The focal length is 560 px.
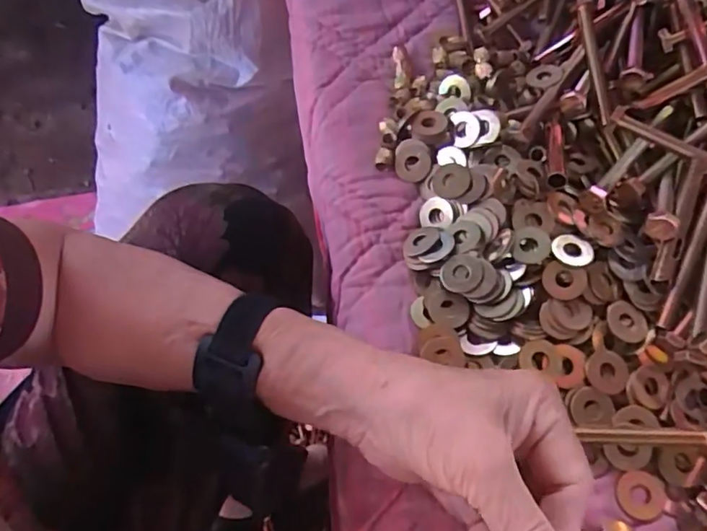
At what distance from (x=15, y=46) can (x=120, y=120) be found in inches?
32.46

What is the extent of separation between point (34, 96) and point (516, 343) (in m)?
1.261

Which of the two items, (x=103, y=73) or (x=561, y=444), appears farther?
(x=103, y=73)

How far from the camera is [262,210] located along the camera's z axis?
38.3cm

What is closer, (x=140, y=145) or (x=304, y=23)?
(x=304, y=23)

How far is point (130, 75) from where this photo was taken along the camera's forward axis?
66.4cm

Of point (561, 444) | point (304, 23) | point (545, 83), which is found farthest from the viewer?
point (304, 23)

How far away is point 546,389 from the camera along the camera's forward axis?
0.248m

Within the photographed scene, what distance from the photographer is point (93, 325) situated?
301 mm

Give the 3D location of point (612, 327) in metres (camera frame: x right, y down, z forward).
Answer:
(0.152, 0.037, 0.331)

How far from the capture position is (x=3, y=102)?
1.226 meters

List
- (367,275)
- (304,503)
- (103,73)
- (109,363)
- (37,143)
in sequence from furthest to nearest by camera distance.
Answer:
(37,143) > (103,73) > (304,503) > (367,275) > (109,363)

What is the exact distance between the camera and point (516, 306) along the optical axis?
0.328 meters

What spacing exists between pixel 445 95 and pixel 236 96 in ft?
1.082

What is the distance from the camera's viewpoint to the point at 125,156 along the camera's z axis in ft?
2.367

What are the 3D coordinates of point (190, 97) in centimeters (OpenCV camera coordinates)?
(-18.7, -19.4, 64.8)

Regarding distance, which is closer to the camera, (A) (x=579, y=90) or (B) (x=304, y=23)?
(A) (x=579, y=90)

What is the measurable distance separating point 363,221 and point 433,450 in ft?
0.586

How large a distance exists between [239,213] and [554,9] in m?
0.279

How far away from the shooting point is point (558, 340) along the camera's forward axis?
1.075ft

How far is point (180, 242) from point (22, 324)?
9.7cm

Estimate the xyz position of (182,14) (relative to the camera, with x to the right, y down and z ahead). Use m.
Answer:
(-0.181, -0.264, 0.594)

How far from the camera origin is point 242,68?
632mm
